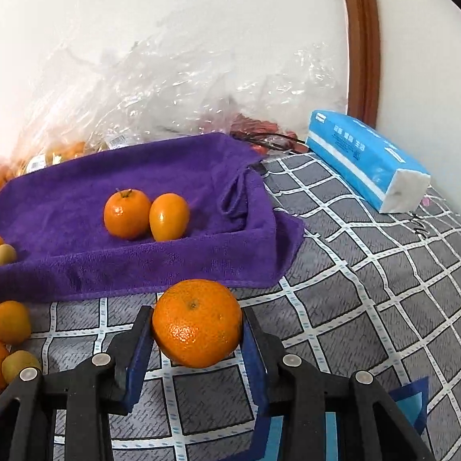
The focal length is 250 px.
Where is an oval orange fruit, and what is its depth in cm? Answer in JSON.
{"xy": [169, 216], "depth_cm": 18.4}
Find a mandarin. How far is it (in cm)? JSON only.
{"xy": [127, 213], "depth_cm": 18.8}
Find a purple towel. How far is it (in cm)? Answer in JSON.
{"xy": [112, 266], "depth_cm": 15.2}
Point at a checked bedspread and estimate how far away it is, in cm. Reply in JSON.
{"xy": [393, 298], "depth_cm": 12.9}
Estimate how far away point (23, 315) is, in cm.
13.8
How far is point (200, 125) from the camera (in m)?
0.312
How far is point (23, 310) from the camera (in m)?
0.141
